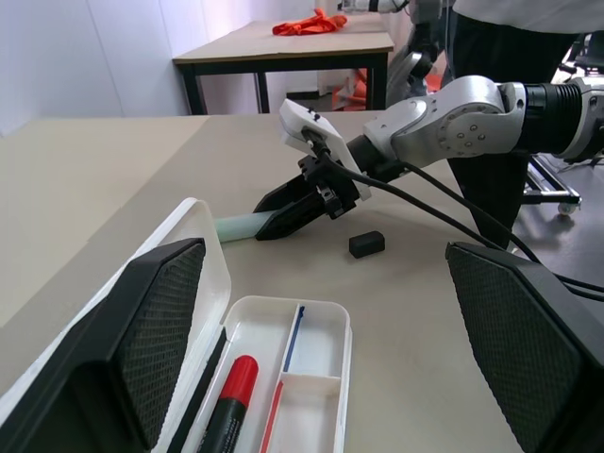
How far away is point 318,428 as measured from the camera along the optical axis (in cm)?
20.2

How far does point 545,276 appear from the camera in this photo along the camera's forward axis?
0.071 m

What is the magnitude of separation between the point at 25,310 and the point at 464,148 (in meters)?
0.395

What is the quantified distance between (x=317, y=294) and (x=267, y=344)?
0.203 ft

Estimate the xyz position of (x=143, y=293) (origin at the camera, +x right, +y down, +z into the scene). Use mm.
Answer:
(-28, 11, 66)

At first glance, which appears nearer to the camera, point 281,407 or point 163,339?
point 163,339

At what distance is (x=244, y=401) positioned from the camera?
212 millimetres

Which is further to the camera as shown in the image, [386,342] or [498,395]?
[386,342]

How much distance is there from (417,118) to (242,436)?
26.2 centimetres

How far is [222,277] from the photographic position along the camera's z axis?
0.857 ft

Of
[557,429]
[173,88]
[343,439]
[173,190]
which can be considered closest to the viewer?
[557,429]

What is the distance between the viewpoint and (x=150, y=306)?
6.7cm

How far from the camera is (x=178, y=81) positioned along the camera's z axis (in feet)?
3.628

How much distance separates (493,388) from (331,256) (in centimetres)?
25.9

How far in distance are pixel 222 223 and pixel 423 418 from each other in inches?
9.06

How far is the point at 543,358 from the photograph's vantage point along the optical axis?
64 millimetres

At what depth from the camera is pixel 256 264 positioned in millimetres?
332

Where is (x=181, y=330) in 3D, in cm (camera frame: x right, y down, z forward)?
(-2.8, 2.4, 8.6)

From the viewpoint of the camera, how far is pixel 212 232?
9.56 inches

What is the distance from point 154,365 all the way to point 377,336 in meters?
0.209

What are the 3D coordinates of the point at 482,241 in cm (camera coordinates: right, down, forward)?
(15.9, 1.1, 32.5)

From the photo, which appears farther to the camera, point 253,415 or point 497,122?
point 497,122

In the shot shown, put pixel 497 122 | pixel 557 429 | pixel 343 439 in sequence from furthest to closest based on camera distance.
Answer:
1. pixel 497 122
2. pixel 343 439
3. pixel 557 429
